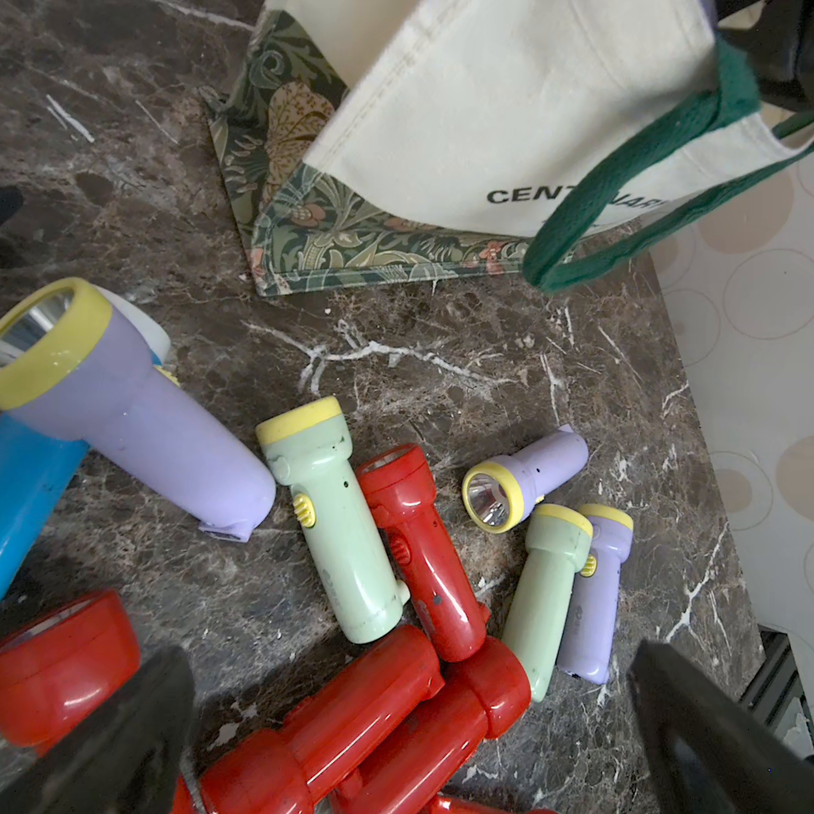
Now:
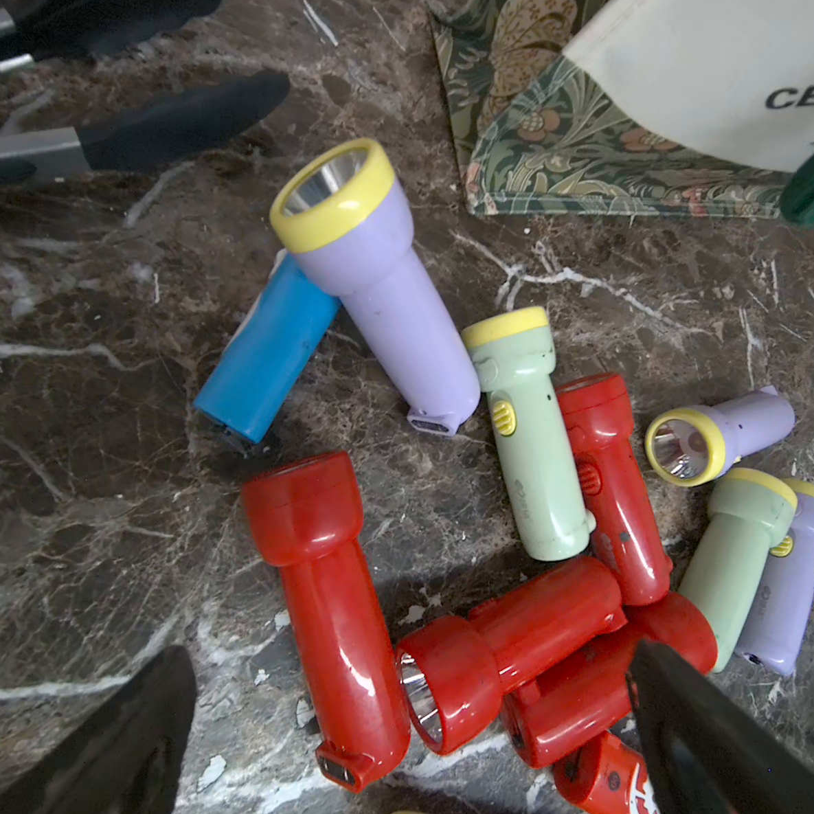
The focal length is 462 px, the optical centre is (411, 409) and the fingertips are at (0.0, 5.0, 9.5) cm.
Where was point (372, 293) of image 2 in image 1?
[109, 432]
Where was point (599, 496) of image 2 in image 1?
[411, 565]
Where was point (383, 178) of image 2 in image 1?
[96, 317]
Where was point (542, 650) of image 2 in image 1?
[358, 740]
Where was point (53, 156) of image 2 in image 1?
out of view
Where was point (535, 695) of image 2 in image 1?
[357, 785]
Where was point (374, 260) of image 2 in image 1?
[101, 401]
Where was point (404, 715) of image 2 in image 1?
out of view
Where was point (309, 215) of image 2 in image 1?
[11, 369]
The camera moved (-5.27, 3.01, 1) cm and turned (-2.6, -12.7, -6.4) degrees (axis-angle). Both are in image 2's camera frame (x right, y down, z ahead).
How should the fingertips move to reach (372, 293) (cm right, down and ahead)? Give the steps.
In image 1: (109, 432)
Lens distortion: small
Corrected for the turn = (109, 432) rotated by (2.6, 12.7, 6.4) degrees = (239, 385)
Disparity in x = 239 − 372 = -133 px
Pixels from centre = 239 − 411 = -172 px
Depth = (focal length × move right − pixels from centre × move ahead) ÷ disparity = (462 × (-5.27) − (-172) × 1) ÷ (-133) = (-2434.74 − (-172)) ÷ (-133) = -2262.74 ÷ (-133) = 17.0 cm
Right of the camera ≈ -1.4 cm
Down from the camera ≈ -4.0 cm
From the fingertips = (right, down, depth) − fingertips = (-1.4, -4.0, 17.0) − (0.0, 5.0, 9.5) = (-1.4, -9.0, 7.5) cm
Is that point where the fingertips would close? no
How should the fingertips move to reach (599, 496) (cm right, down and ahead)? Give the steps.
In image 1: (411, 565)
Lens distortion: small
Corrected for the turn = (411, 565) rotated by (2.6, 12.7, 6.4) degrees = (498, 550)
Disparity in x = 498 − 599 = -101 px
Pixels from centre = 498 − 411 = 87 px
Depth = (focal length × move right − pixels from centre × move ahead) ÷ disparity = (462 × (-5.27) − 87 × 1) ÷ (-101) = (-2434.74 − 87) ÷ (-101) = -2521.74 ÷ (-101) = 25.0 cm
Right of the camera ≈ 10.2 cm
Down from the camera ≈ 4.4 cm
From the fingertips = (right, down, depth) − fingertips = (10.2, 4.4, 25.0) − (0.0, 5.0, 9.5) = (10.2, -0.6, 15.5) cm
Is that point where the fingertips would close? no
